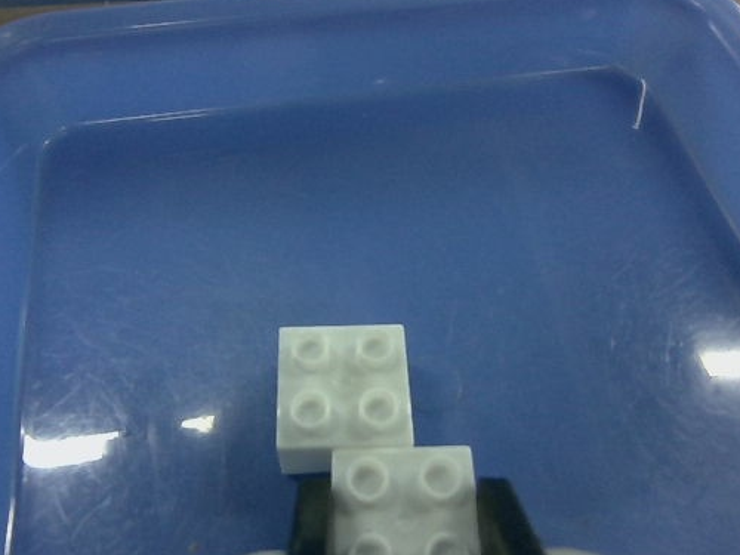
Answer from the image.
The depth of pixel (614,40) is 25.6 cm.
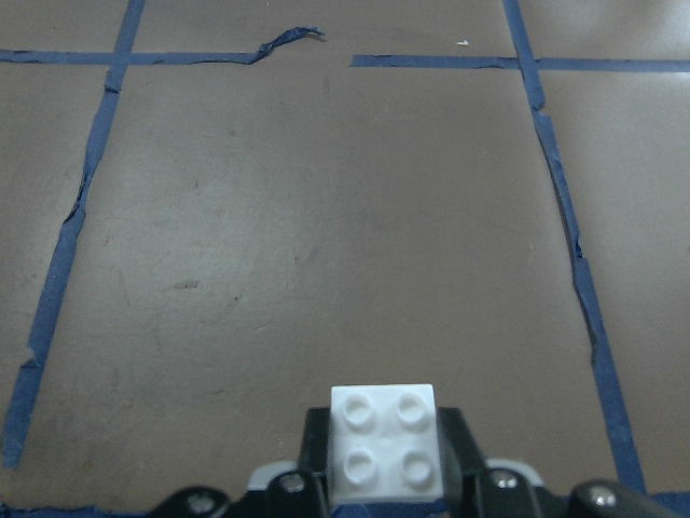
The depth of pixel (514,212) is 25.0 cm.
